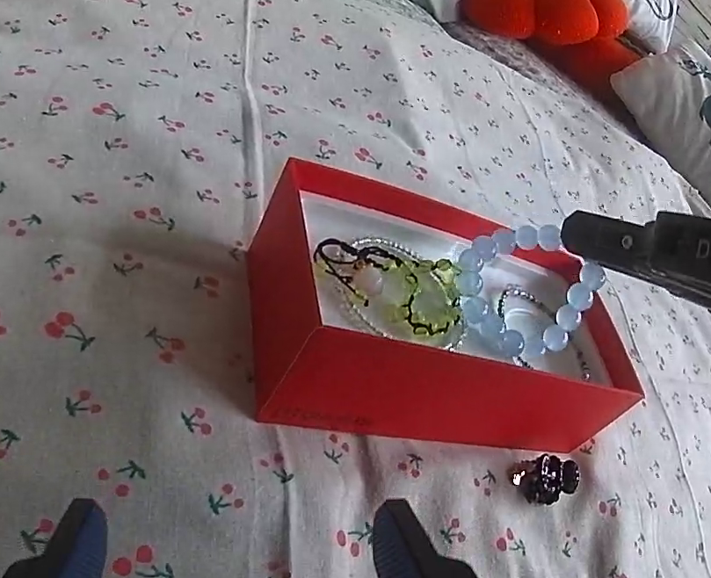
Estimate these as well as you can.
the dark purple ornament at (547,478) vs the red box at (436,386) farther: the dark purple ornament
deeper object, the point at (203,298) vs the point at (33,2): the point at (33,2)
camera depth of the point at (489,539): 205 millimetres
which nearer the point at (47,27) vs the point at (288,507): the point at (288,507)
the point at (622,563) camera depth: 229 millimetres
Euclidean the dark purple ornament at (547,478)–the point at (518,385): 59 millimetres
distance from camera to the point at (518,385): 201 millimetres
